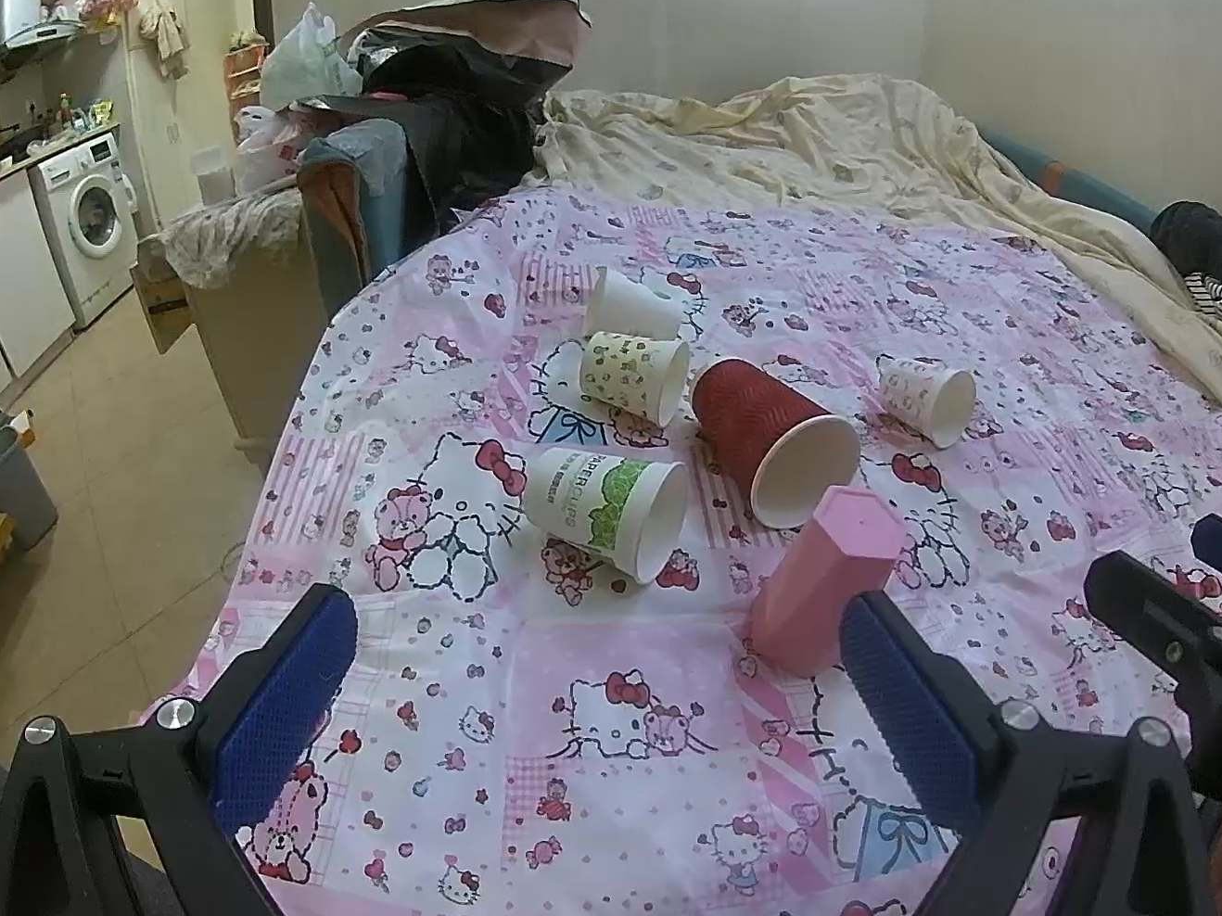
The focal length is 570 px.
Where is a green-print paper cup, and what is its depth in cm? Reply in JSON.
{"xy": [607, 511], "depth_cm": 30.4}
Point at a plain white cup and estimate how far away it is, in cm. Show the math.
Location: (630, 300)
Opposite edges: (586, 301), (683, 306)
Apparent size = √((683 − 586)² + (306 − 301)²) = 97 px
Actual size ≈ 9.0 cm
Distance = focal length × actual size ÷ apparent size = 570 × 9.0 ÷ 97 = 52.9 cm
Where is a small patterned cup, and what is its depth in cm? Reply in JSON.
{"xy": [926, 399], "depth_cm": 40.7}
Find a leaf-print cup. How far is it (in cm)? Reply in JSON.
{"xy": [635, 376], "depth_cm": 41.8}
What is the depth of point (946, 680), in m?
0.072
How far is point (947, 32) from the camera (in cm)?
123.8
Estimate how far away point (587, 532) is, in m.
0.311
